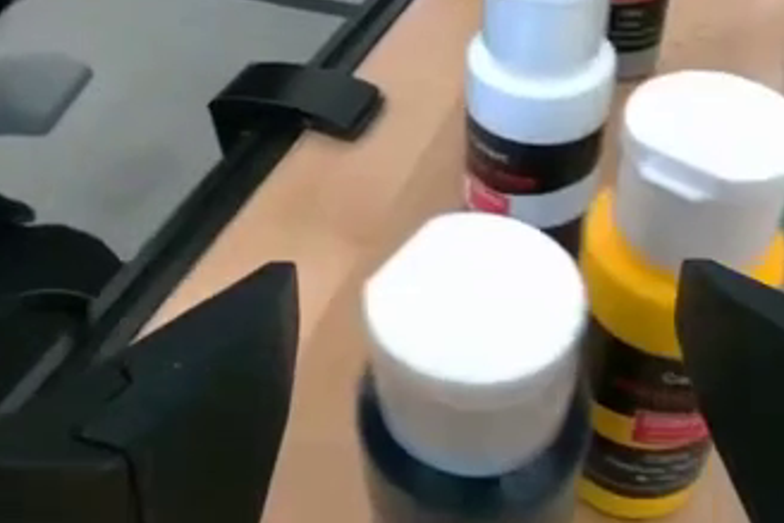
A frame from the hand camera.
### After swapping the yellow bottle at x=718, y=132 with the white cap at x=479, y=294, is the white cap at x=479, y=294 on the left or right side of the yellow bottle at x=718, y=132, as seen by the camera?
right

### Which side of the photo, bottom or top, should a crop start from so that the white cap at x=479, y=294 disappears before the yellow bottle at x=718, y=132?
bottom

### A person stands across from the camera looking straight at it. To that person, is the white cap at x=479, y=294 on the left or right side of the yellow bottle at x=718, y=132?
right

